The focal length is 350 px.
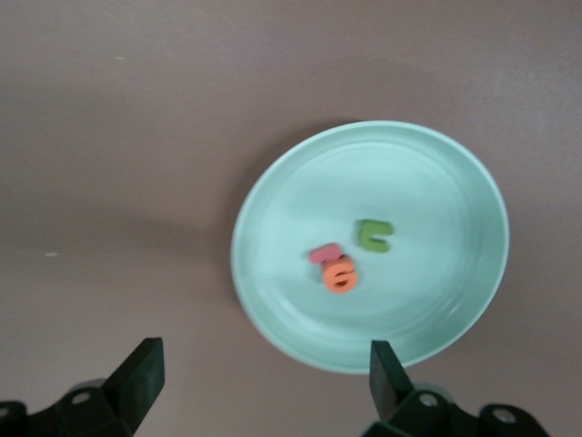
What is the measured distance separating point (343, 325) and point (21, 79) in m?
0.299

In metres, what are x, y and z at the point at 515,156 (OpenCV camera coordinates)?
(0.163, -0.047, 0.256)

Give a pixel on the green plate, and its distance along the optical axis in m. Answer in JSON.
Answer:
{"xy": [273, 299], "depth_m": 0.282}

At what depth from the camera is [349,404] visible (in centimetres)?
32.9

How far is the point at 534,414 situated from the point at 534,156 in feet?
0.821

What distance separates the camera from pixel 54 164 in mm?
257

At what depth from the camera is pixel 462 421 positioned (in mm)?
101

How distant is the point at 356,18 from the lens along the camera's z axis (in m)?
0.227

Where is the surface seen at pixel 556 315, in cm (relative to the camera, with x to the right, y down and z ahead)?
(22.5, 8.2, 29.9)

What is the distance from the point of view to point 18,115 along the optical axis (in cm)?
24.6

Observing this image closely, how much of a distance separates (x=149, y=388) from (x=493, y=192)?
0.232m

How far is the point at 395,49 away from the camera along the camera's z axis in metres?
0.233

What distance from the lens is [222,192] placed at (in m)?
0.265

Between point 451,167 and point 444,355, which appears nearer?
point 451,167

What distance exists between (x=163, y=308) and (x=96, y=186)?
0.112 meters

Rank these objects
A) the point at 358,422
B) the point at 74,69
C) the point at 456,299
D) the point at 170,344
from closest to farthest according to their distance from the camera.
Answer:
the point at 74,69
the point at 456,299
the point at 170,344
the point at 358,422

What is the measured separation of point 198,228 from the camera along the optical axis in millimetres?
273

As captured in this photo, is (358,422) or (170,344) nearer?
(170,344)
